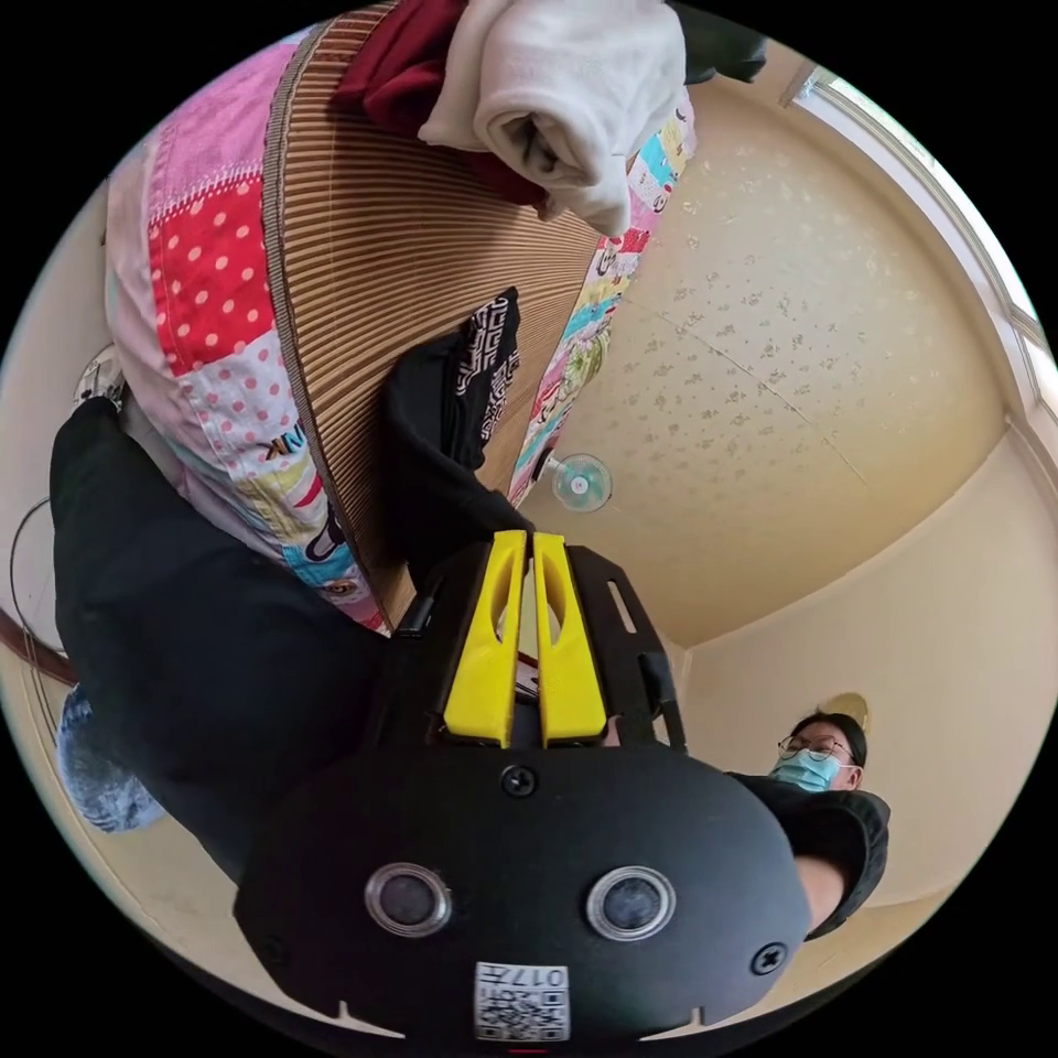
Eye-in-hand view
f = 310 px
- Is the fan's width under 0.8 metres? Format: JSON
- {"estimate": true}
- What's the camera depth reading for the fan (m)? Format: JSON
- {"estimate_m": 1.82}
